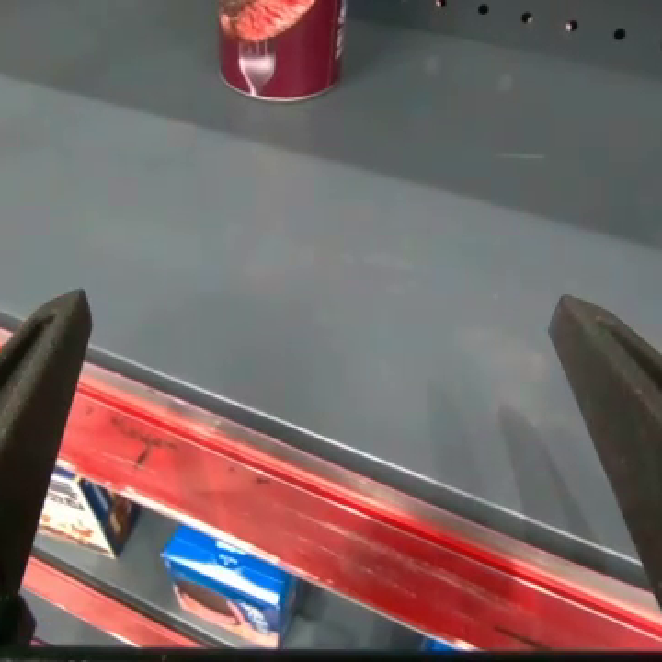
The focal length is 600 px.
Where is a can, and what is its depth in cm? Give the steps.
Pixel: (278, 34)
Edges: (219, 50), (342, 50)
Span in pixels = 342 - 219 = 123 px
Actual span ≈ 5.7 cm
Depth = focal length * actual span / span in pixels = 600 * 5.7 / 123 = 27.8 cm
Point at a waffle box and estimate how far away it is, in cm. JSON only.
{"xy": [234, 589], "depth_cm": 41.0}
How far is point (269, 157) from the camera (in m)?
0.241
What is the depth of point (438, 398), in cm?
17.1
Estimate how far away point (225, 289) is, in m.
0.199
